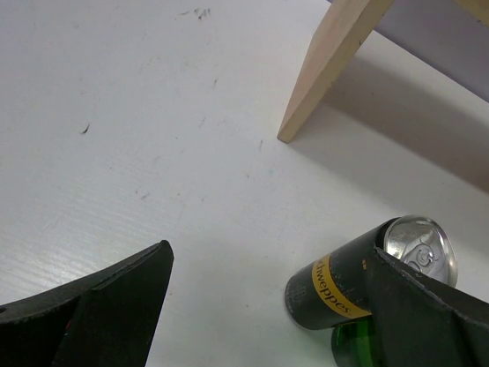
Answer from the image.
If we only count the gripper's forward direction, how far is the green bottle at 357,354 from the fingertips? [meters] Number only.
0.008
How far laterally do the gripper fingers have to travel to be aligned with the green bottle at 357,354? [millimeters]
right by 67
